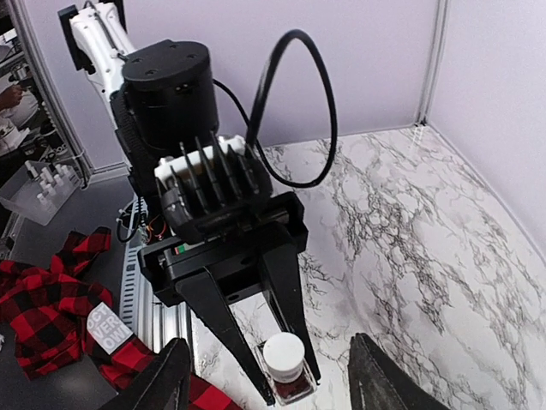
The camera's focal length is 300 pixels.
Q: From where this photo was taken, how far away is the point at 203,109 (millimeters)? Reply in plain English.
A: From where the picture was taken, the point at 203,109 is about 169 mm away.
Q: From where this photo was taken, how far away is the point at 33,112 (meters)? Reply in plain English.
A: The distance from the camera to the point at 33,112 is 1.091 m.
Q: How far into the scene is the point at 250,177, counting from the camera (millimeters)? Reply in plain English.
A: From the lens, the point at 250,177 is about 88 mm away.
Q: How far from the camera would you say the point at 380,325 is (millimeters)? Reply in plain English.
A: The camera is separated from the point at 380,325 by 414 mm.
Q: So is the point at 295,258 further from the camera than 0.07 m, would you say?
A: yes
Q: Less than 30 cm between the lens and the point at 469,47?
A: no
